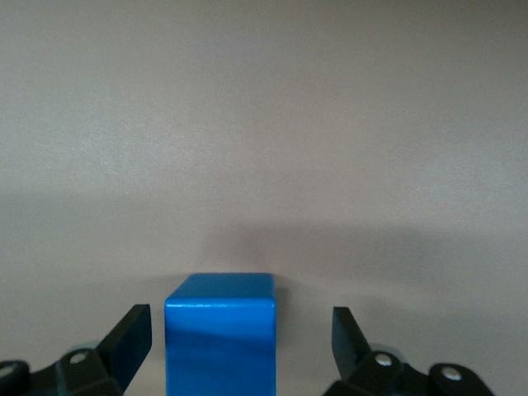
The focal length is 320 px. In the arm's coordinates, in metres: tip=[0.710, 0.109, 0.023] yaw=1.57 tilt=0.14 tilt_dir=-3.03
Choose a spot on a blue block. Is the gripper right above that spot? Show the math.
Blue block: at (220, 315)
Going straight down, the gripper lands at: (245, 315)
Gap right in the image ~ -0.009 m
Gap up in the image ~ 0.007 m
Image right, in the arm's axes = (cos(yaw), sin(yaw)) = (cos(1.57), sin(1.57)) = (0.001, 1.000)
Image up, in the arm's axes = (-sin(yaw), cos(yaw)) = (-1.000, 0.001)
Move = gap right * image right + gap up * image up = -0.009 * (0.001, 1.000) + 0.007 * (-1.000, 0.001) = (-0.007, -0.009) m
Goal = tip + move = (0.710, 0.109) + (-0.007, -0.009) = (0.703, 0.100) m
Length of the move = sqrt((-0.007)**2 + (-0.009)**2) = 0.011 m
Lined up (within 0.02 m)? 0.011 < 0.02, so yes
